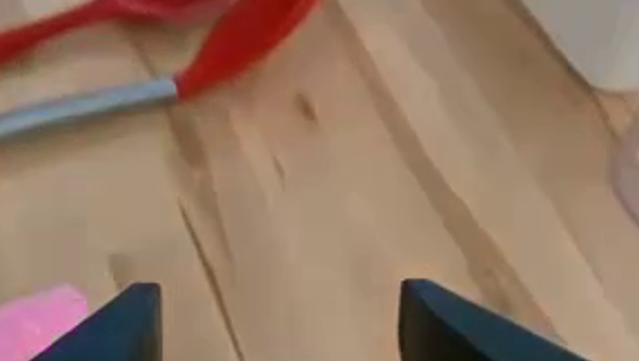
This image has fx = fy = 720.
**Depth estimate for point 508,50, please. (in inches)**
16.9 in.

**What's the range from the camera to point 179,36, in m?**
0.417 m, roughly.

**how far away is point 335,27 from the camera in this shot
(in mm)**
It's about 428 mm away.

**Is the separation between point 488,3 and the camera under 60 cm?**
Yes

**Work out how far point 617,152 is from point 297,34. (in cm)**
I get 18.4 cm.

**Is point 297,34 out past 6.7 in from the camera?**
Yes

